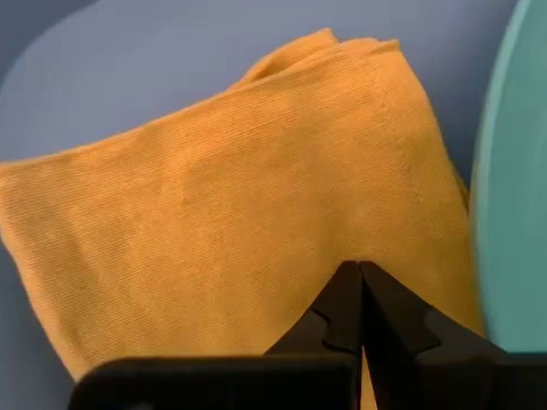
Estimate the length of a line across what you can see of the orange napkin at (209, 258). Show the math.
Actual span: about 12.2 cm
Edges: (42, 327), (450, 161)
Span in pixels = sqrt((450 - 42)^2 + (327 - 161)^2) = 440 px
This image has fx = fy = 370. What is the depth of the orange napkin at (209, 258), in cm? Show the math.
Depth = focal length * actual span / span in pixels = 370 * 12.2 / 440 = 10.3 cm
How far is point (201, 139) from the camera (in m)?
0.100
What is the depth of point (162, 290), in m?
0.100
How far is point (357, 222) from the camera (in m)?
0.105
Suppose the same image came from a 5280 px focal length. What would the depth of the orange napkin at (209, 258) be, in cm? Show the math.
Depth = focal length * actual span / span in pixels = 5280 * 12.2 / 440 = 146.4 cm
